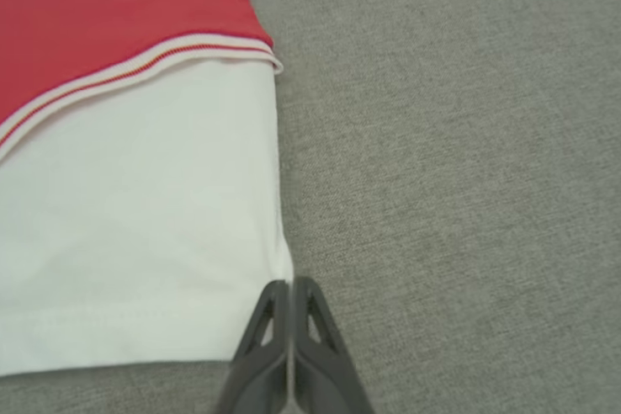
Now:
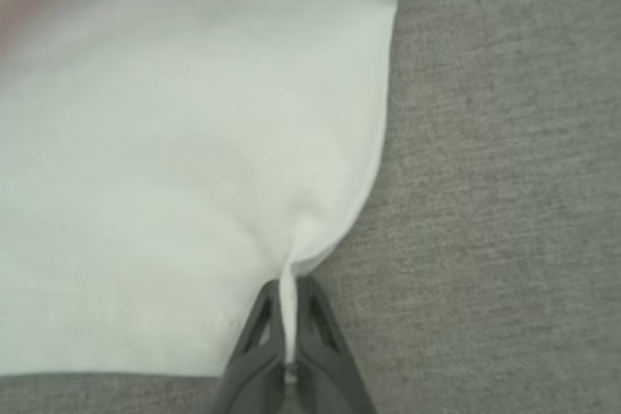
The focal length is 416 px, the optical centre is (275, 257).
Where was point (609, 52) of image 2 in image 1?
[320, 219]
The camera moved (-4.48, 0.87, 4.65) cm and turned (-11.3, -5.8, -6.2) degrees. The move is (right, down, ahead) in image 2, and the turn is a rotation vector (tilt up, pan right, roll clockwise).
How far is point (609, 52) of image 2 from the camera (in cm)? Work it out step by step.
Same point in image 1: (320, 219)
Lens distortion: too large to triangulate
Depth by eye ~ 9.5 cm
